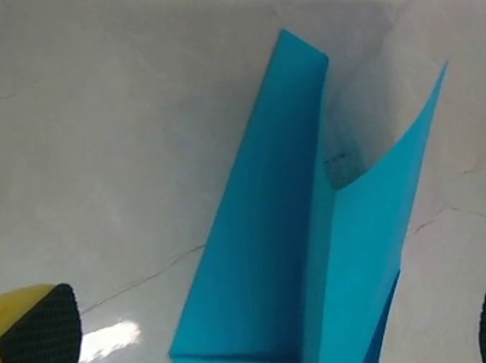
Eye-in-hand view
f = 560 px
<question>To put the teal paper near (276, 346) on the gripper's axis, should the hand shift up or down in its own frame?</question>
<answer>In the gripper's own frame, pointing straight at the teal paper near (276, 346) requires the gripper to move down.</answer>
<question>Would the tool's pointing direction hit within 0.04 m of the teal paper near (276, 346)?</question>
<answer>No.</answer>
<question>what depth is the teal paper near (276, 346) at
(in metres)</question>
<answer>Measured from the camera, the teal paper near (276, 346) is 0.175 m away.</answer>
